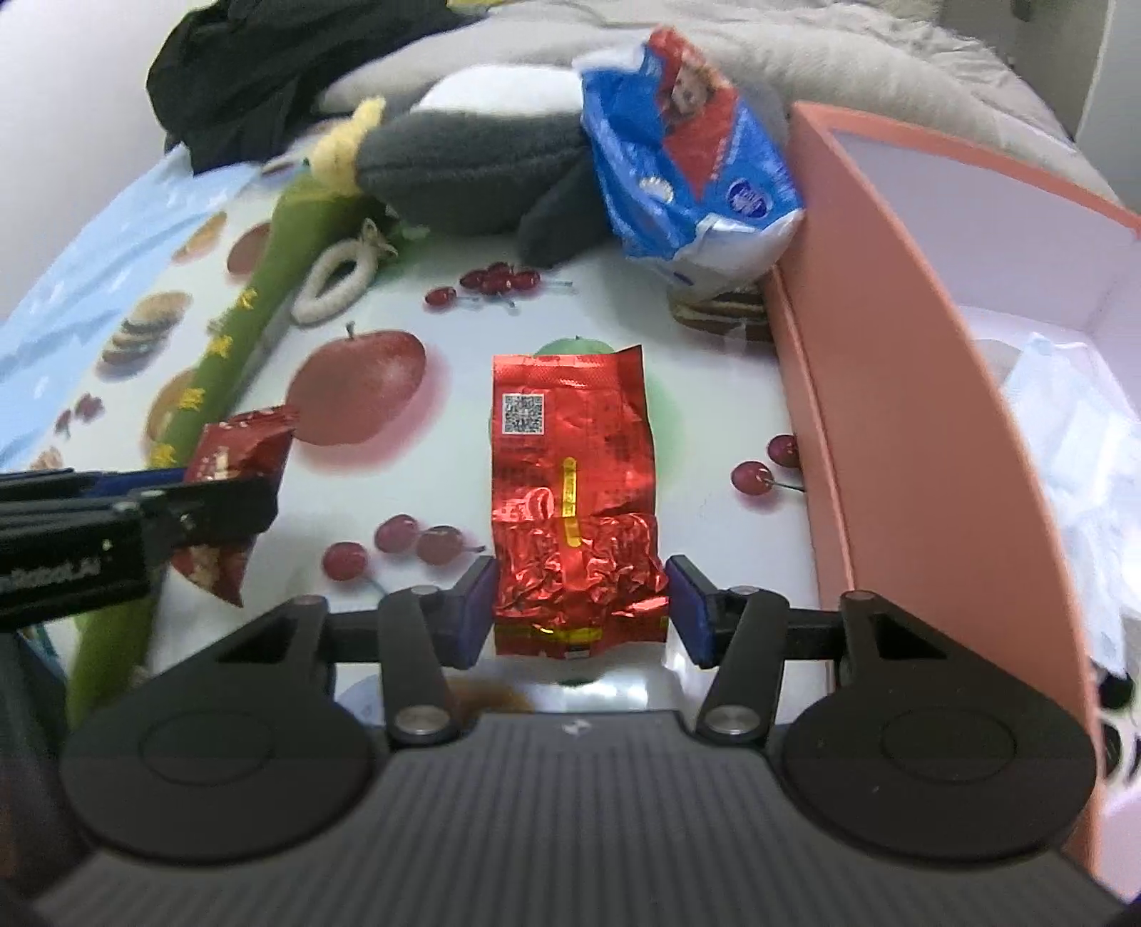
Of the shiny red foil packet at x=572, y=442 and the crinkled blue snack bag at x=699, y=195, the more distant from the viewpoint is the crinkled blue snack bag.
